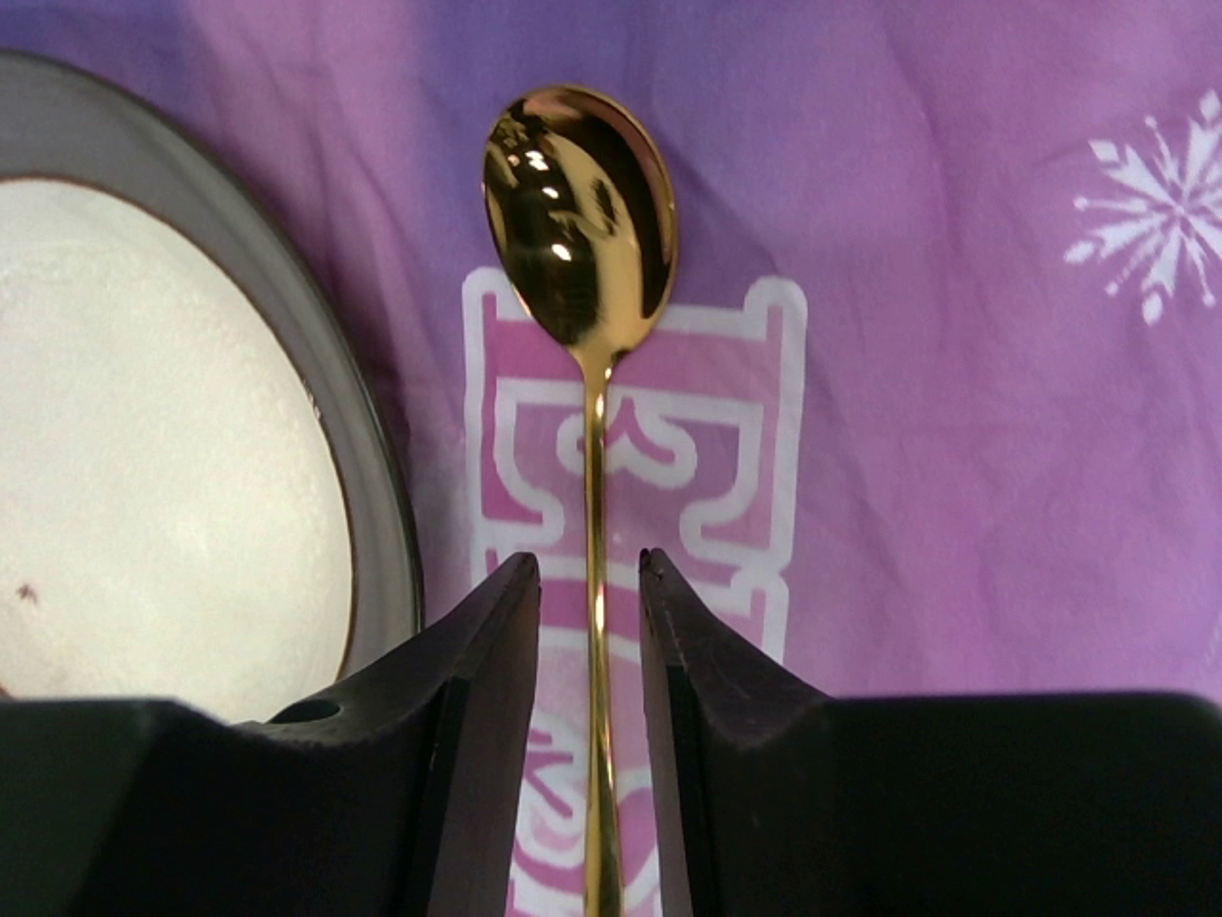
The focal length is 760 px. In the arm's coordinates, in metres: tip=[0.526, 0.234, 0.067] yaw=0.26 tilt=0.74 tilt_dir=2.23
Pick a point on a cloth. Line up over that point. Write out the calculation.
Cloth: at (919, 421)
Spot straight below the gripper: (622, 532)
Error right in the image ≈ 0.060 m
Error up in the image ≈ 0.027 m
Image right, in the arm's axes = (cos(yaw), sin(yaw)) = (cos(0.26), sin(0.26)) = (0.966, 0.257)
Image up, in the arm's axes = (-sin(yaw), cos(yaw)) = (-0.257, 0.966)
Move = error right · image right + error up · image up = 0.060 · (0.966, 0.257) + 0.027 · (-0.257, 0.966) = (0.051, 0.042) m
New position = tip + move = (0.526, 0.234) + (0.051, 0.042) = (0.577, 0.276) m
Distance to move = √(0.051² + 0.042²) = 0.066 m
Lined up already (within 0.02 m)? 0.066 ≥ 0.02, so no
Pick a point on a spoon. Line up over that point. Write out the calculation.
Spoon: at (579, 199)
Spot straight below the gripper: (622, 532)
Error right in the image ≈ 0.001 m
Error up in the image ≈ 0.068 m
Image right, in the arm's axes = (cos(yaw), sin(yaw)) = (cos(0.26), sin(0.26)) = (0.966, 0.257)
Image up, in the arm's axes = (-sin(yaw), cos(yaw)) = (-0.257, 0.966)
Move = error right · image right + error up · image up = 0.001 · (0.966, 0.257) + 0.068 · (-0.257, 0.966) = (-0.017, 0.066) m
New position = tip + move = (0.526, 0.234) + (-0.017, 0.066) = (0.509, 0.300) m
Distance to move = √((-0.017)² + 0.066²) = 0.068 m
Lined up already (within 0.02 m)? 0.068 ≥ 0.02, so no
